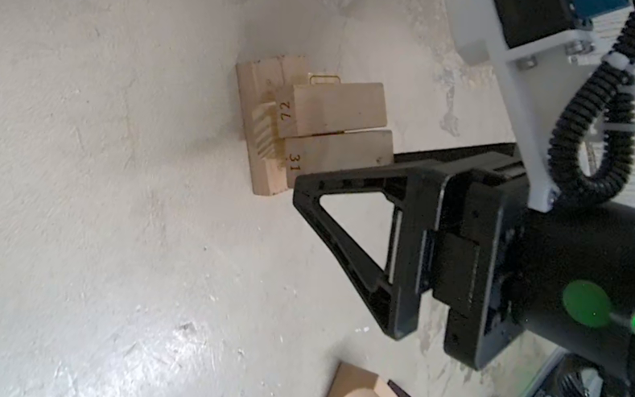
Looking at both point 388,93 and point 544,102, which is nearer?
point 544,102

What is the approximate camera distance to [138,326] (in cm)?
27.9

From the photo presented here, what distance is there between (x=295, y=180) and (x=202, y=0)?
11.2 cm

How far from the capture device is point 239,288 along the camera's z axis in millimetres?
327

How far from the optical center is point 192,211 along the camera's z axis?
11.75 inches

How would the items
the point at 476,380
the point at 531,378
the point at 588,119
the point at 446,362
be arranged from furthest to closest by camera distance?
the point at 531,378
the point at 476,380
the point at 446,362
the point at 588,119

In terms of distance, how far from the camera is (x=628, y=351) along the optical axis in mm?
217

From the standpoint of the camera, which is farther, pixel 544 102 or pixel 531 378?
pixel 531 378

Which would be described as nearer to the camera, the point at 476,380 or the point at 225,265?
the point at 225,265

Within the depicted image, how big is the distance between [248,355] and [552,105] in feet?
0.682

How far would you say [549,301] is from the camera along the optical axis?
22.9cm

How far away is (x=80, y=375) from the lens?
258mm

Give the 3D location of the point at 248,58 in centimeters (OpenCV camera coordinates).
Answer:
(-4.3, -8.0, 32.2)

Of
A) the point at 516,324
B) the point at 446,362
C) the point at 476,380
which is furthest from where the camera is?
the point at 476,380

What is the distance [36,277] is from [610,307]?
224 millimetres

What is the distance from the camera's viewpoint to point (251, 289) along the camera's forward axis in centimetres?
33.4

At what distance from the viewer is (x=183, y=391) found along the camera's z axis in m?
0.301

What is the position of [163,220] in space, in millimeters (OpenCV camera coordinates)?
(-82, 10, 285)

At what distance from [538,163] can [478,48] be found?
48mm

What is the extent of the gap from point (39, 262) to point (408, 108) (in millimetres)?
307

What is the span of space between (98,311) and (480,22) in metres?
0.211

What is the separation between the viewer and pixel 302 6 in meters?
0.357

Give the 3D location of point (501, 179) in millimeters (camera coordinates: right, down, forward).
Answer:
(69, -9, 226)
